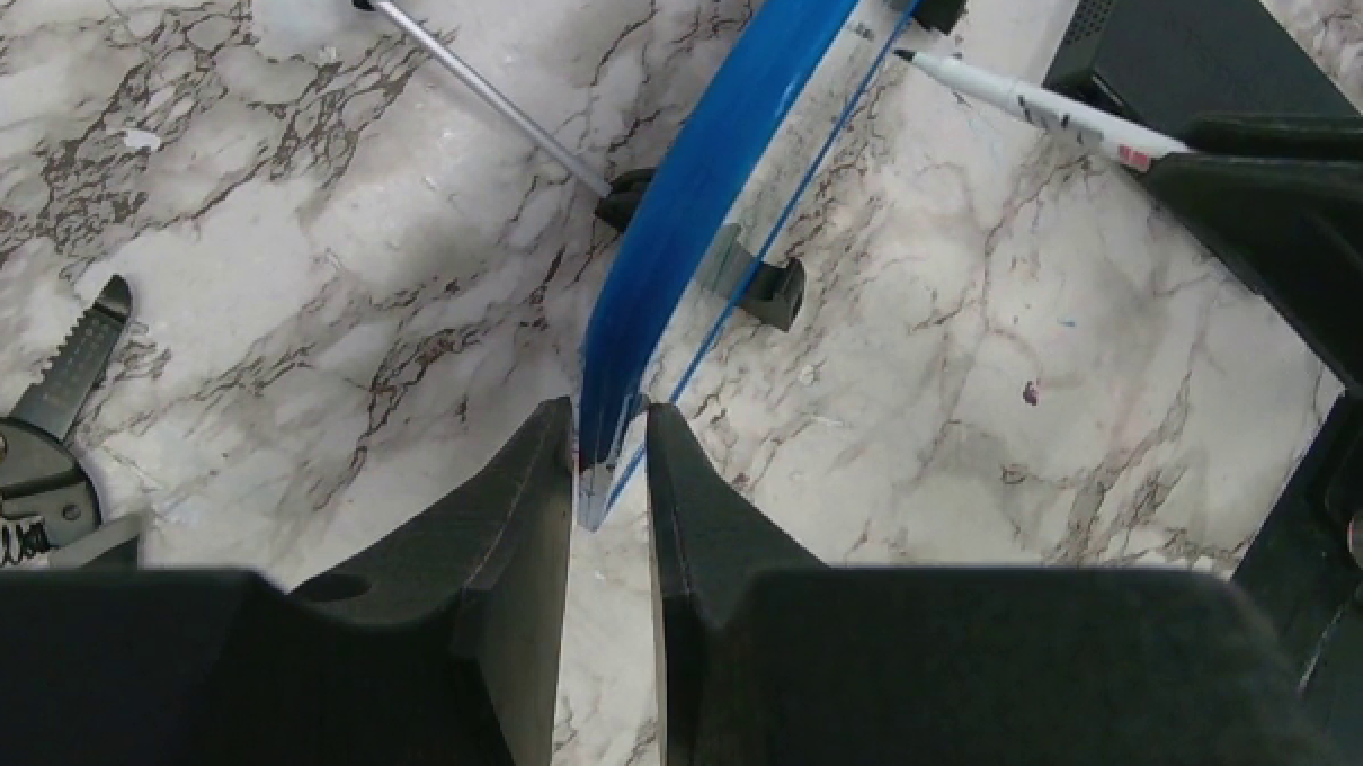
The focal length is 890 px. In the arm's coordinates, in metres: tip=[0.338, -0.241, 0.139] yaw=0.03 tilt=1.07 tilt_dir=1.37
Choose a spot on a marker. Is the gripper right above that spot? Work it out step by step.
Marker: at (1109, 136)
Going straight down, the gripper lands at: (464, 432)
Error right in the picture ≈ 0.152 m
Error up in the picture ≈ 0.078 m
Picture right, in the arm's axes = (cos(yaw), sin(yaw)) = (cos(0.03), sin(0.03)) = (1.000, 0.030)
Picture up, in the arm's axes = (-sin(yaw), cos(yaw)) = (-0.030, 1.000)
Move = error right * picture right + error up * picture up = 0.152 * (1.000, 0.030) + 0.078 * (-0.030, 1.000) = (0.150, 0.083) m
Target = tip + move = (0.338, -0.241) + (0.150, 0.083) = (0.488, -0.158) m
Length of the move = sqrt(0.150^2 + 0.083^2) = 0.171 m
Lined up (within 0.02 m)? 0.171 >= 0.02, so no
